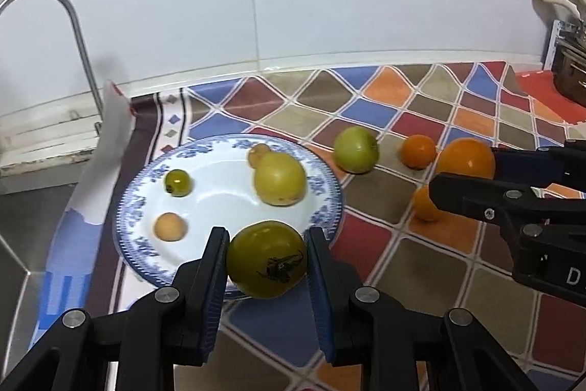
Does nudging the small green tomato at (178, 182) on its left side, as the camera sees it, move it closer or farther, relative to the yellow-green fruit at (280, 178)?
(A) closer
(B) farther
(A)
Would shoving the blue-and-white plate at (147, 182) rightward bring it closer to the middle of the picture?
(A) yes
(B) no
(A)
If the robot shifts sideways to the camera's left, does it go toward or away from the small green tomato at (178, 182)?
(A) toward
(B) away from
(A)
